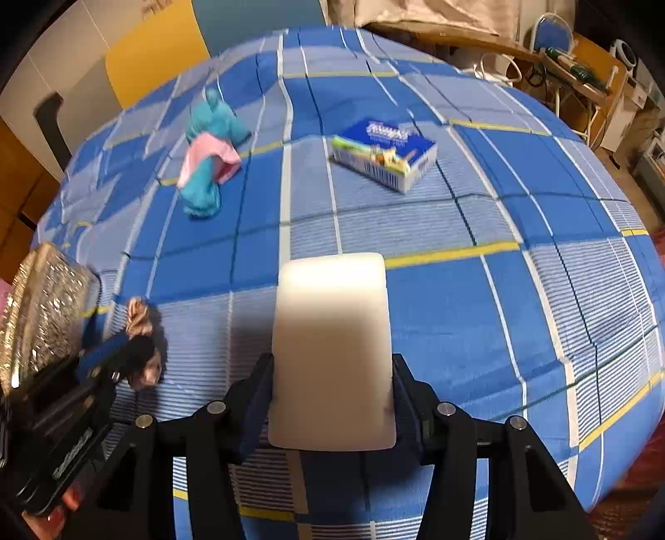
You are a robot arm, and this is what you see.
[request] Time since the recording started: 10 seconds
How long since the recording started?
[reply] 10 seconds
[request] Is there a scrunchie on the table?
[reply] Yes, there is.
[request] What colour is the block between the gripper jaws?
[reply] The block is white.
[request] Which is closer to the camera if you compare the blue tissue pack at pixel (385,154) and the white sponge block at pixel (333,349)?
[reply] The white sponge block
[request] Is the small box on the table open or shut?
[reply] Shut
